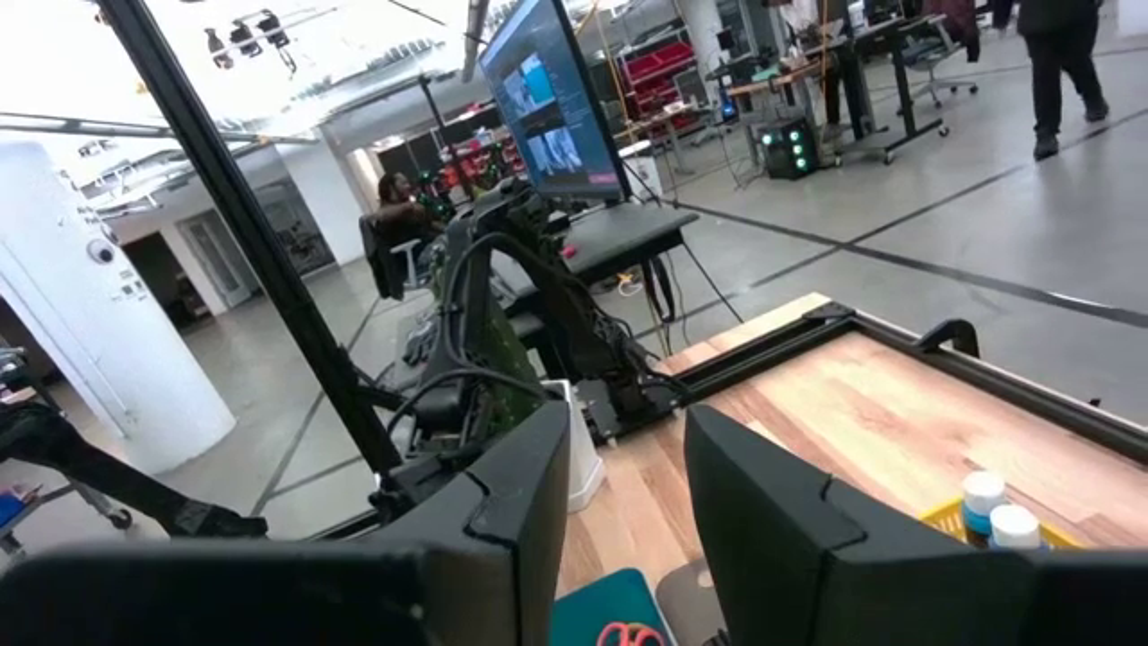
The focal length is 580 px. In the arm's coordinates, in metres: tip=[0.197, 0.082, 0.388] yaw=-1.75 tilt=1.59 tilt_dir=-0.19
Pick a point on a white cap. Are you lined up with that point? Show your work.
White cap: at (1014, 521)
Going straight down, the gripper lands: below the image
Error right in the image: about 0.195 m
Error up in the image: about 0.240 m
Image right, in the arm's axes = (cos(yaw), sin(yaw)) = (cos(-1.75), sin(-1.75)) = (-0.178, -0.984)
Image up, in the arm's axes = (-sin(yaw), cos(yaw)) = (0.984, -0.178)
Move = error right * image right + error up * image up = 0.195 * (-0.178, -0.984) + 0.240 * (0.984, -0.178) = (0.201, -0.235) m
New position = tip + move = (0.197, 0.082) + (0.201, -0.235) = (0.398, -0.153) m
Distance to move = sqrt(0.201^2 + (-0.235)^2) = 0.309 m
Lined up (within 0.02 m)? 0.309 >= 0.02, so no
